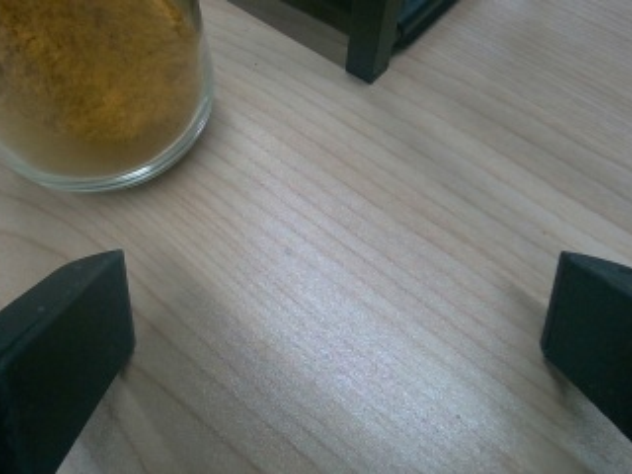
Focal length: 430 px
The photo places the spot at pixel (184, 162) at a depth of 2.5 inches.
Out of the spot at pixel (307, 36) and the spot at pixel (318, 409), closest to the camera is the spot at pixel (318, 409).
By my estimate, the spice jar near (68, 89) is 1.8 inches from the camera.
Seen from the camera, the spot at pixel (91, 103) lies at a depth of 1.9 inches.
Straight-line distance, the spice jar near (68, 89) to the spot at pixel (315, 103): 1.4 inches.
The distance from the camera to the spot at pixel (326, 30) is 3.1 inches.
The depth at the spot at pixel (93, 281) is 1.6 inches.
